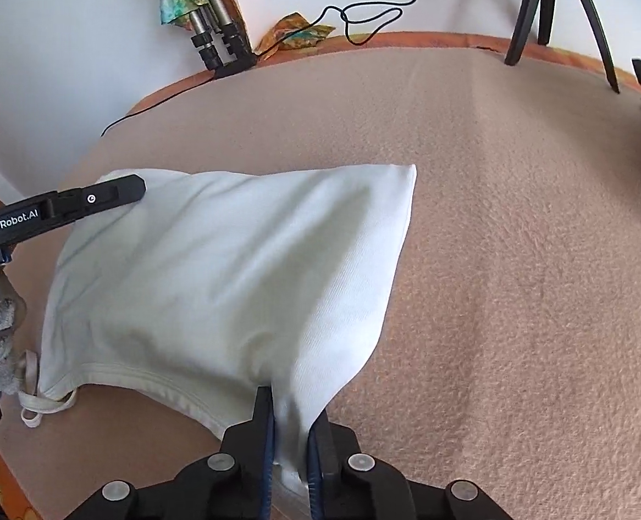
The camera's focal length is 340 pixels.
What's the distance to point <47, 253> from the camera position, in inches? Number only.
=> 13.1
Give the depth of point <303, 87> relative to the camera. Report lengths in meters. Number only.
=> 0.325
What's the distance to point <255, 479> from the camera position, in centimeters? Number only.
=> 6.7
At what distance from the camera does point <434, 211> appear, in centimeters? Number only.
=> 18.2
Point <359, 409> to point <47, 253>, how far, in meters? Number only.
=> 0.426
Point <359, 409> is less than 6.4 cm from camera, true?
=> No.
